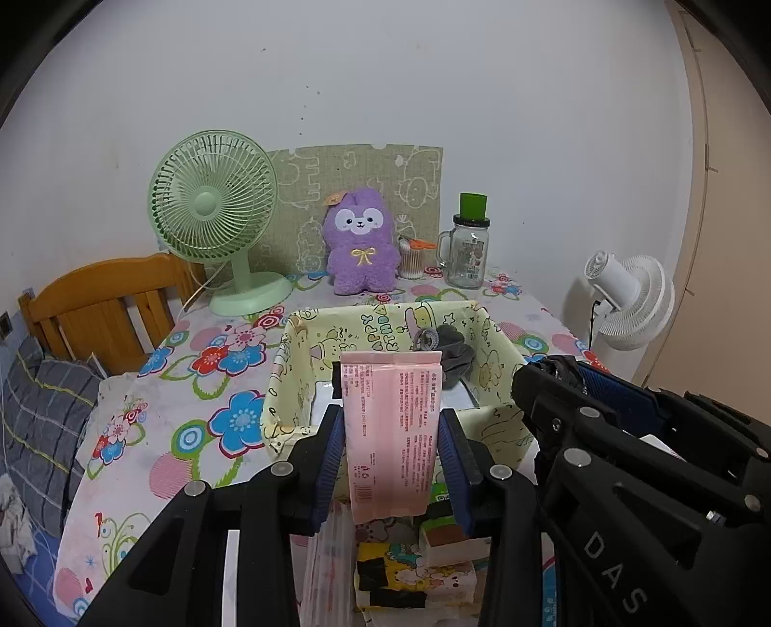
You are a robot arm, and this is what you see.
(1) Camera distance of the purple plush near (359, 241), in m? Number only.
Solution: 0.522
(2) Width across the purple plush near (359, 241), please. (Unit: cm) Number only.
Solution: 13.0
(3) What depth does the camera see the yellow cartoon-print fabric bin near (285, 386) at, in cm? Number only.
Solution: 21.2
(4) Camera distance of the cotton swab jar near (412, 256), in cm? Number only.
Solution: 58.9
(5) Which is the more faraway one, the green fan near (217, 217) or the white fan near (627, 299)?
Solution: white fan
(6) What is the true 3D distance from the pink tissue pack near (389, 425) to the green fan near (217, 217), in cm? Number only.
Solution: 40.9
